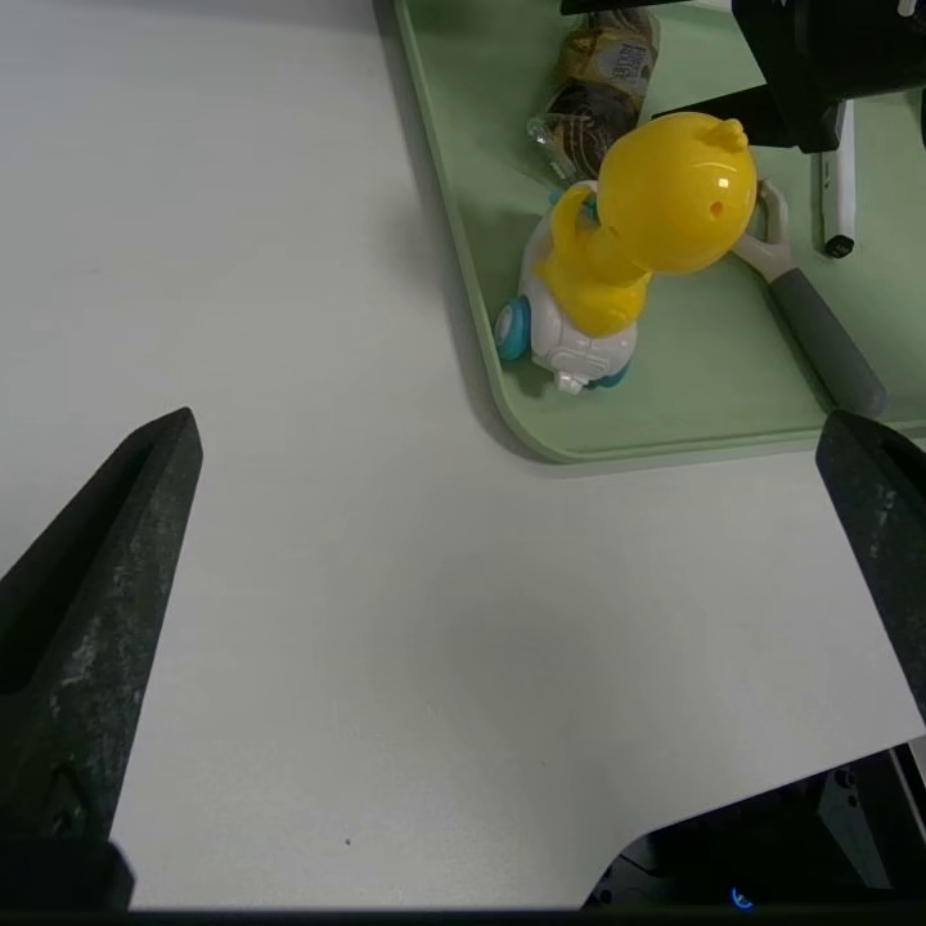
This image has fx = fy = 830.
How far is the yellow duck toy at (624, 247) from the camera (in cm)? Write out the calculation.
Actual size ≈ 11.0 cm
Edges: (532, 357), (731, 121)
Apparent size = sqrt((731 - 532)^2 + (357 - 121)^2) = 309 px
Depth = focal length * actual size / apparent size = 830 * 11.0 / 309 = 29.5 cm
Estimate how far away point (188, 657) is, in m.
0.268
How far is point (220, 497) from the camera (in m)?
0.290
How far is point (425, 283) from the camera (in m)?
0.353
